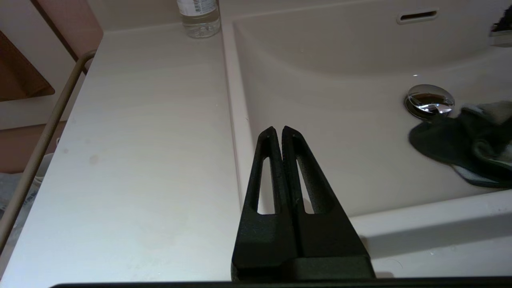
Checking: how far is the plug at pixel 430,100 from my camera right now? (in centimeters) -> 40.6
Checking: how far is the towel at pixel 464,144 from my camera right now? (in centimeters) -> 34.0
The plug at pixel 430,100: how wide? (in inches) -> 2.9
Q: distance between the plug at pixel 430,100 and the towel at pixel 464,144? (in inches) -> 3.8
